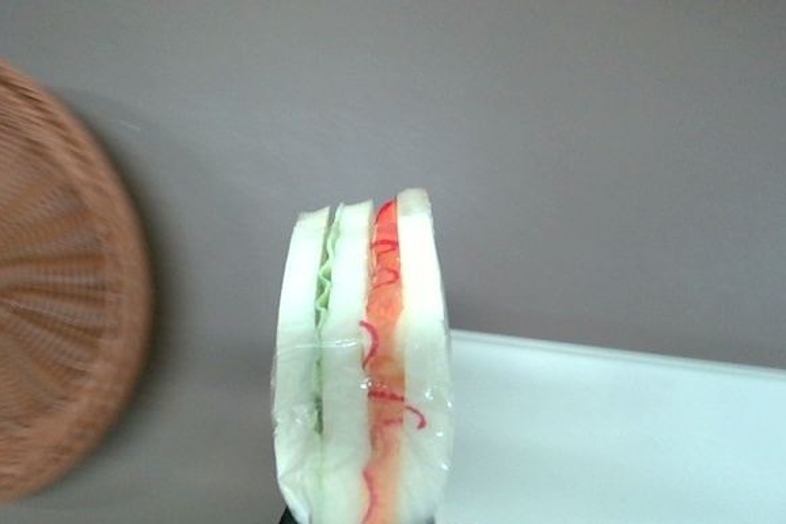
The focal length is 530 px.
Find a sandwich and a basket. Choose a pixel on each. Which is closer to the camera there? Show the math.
Sandwich: at (359, 407), depth ≈ 14.3 cm
Basket: at (41, 285), depth ≈ 35.1 cm
Comparison: 14.3 < 35.1
Closer: sandwich
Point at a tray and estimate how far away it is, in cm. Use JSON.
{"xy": [644, 475], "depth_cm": 40.8}
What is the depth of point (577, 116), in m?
0.37
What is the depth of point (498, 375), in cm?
39.2
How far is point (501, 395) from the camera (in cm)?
39.4
